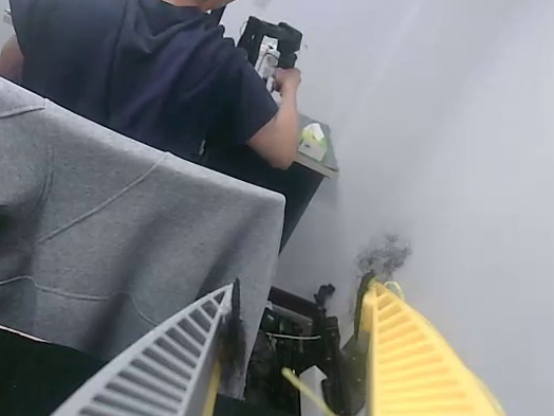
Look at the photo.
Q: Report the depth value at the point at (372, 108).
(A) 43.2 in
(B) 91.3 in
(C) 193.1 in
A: (B) 91.3 in
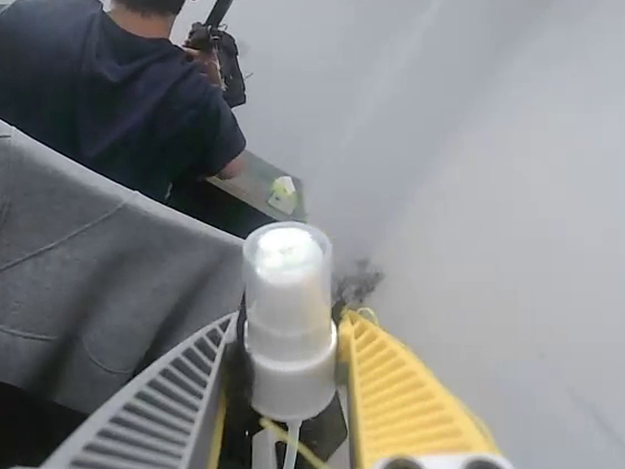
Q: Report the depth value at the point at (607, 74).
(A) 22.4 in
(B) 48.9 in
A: (B) 48.9 in
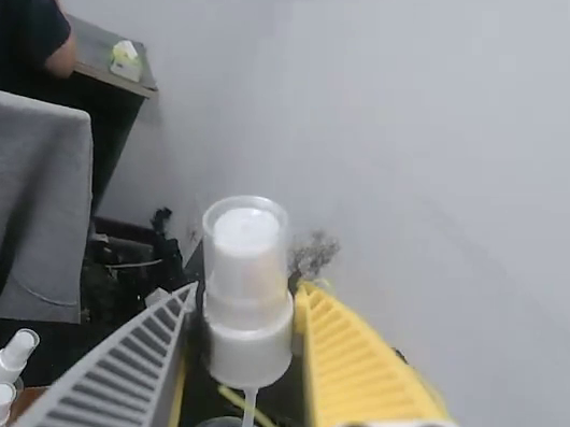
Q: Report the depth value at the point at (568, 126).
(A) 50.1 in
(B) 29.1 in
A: (B) 29.1 in
